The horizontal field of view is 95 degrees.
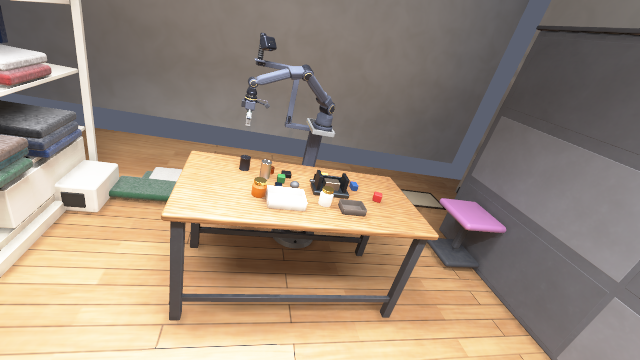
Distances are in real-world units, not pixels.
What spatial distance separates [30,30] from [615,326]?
5.900 m

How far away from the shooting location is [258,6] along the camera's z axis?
12.194ft

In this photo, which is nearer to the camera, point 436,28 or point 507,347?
point 507,347

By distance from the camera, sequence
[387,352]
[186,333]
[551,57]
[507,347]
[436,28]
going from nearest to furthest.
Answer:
[186,333] → [387,352] → [507,347] → [551,57] → [436,28]

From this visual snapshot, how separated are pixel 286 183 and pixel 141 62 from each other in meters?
3.295

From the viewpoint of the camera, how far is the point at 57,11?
337.2 centimetres

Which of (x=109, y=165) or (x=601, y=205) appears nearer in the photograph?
(x=601, y=205)

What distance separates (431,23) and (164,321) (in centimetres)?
467.9

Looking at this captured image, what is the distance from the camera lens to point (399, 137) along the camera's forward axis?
5.002 meters

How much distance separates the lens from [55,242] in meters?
1.855

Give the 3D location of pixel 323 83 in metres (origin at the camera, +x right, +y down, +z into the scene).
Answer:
(0.052, -1.423, 4.328)

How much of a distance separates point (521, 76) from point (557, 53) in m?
0.285

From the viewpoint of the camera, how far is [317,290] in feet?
6.599

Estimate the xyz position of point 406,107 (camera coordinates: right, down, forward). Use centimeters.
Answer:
(140.3, -117.6, 476.2)

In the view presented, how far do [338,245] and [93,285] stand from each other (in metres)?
1.668

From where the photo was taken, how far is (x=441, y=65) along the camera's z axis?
4.536 metres

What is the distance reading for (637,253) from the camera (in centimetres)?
159.6

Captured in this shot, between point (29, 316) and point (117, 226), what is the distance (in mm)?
743

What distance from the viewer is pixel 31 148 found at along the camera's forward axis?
5.661 feet

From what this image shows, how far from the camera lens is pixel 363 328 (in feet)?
5.997

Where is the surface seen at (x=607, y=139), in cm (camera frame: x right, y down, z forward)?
(175.0, -24.7, 178.7)

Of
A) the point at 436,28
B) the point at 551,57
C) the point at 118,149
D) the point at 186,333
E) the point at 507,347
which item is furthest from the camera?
the point at 436,28
